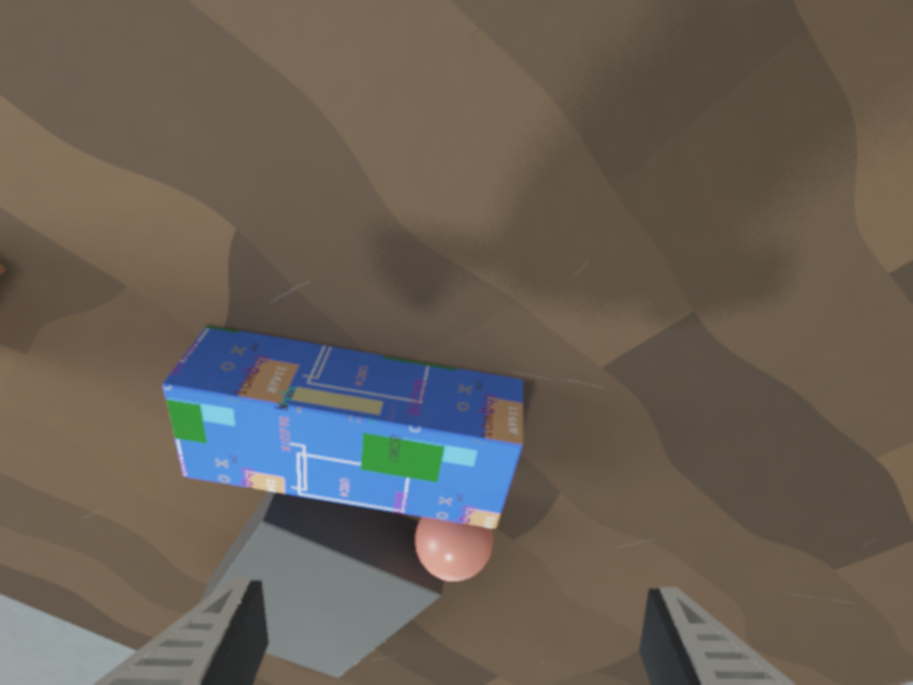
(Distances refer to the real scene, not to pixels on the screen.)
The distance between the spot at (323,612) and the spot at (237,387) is 163 millimetres.
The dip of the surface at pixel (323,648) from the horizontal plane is 0°.
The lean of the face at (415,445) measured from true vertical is 90°.
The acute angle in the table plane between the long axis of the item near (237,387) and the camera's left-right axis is 8°.
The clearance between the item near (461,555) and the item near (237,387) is 22 millimetres.
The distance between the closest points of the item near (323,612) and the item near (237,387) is 29 millimetres.
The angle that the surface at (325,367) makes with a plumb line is 0°.
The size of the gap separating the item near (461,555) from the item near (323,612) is 5 millimetres.
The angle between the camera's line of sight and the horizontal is 52°.
